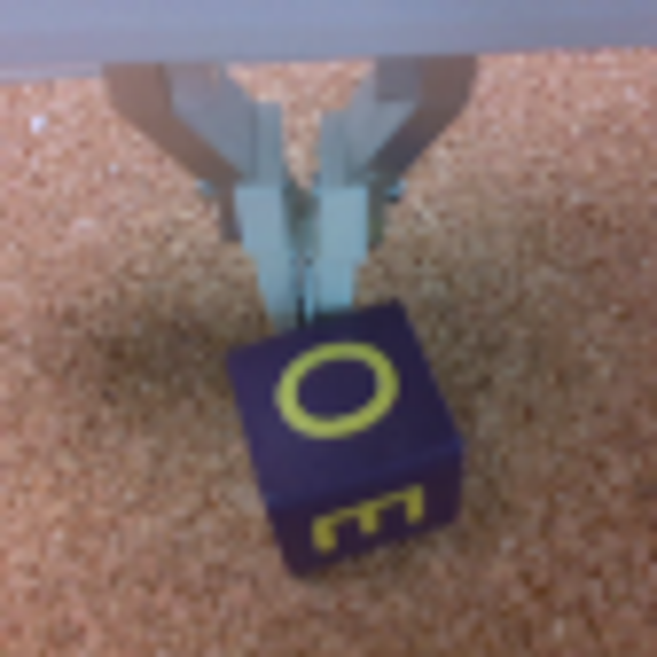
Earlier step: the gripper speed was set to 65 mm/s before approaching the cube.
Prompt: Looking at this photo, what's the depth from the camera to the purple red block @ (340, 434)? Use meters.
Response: 0.14

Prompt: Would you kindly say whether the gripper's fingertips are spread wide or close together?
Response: Close together

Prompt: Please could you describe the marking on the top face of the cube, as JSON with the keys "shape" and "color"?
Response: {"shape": "ring, like a letter O", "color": "yellow"}

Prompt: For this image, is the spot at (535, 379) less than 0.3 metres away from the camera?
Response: Yep.

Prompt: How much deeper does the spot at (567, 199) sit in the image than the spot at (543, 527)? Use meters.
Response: 0.05

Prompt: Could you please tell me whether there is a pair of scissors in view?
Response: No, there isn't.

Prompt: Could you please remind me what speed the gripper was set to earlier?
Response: The gripper speed was set to 65 mm/s.

